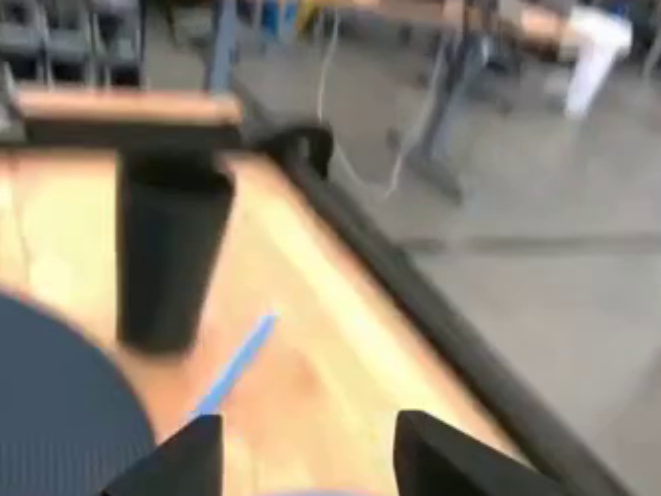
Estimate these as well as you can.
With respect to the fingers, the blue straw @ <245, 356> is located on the left.
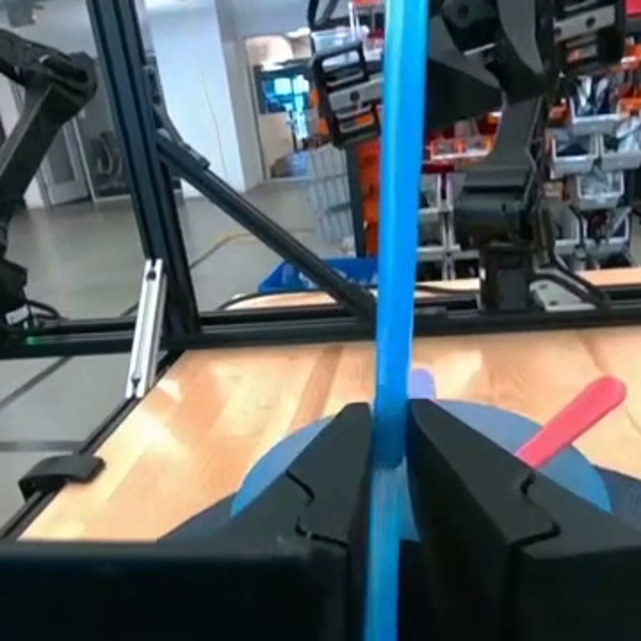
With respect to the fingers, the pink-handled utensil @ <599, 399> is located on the right.
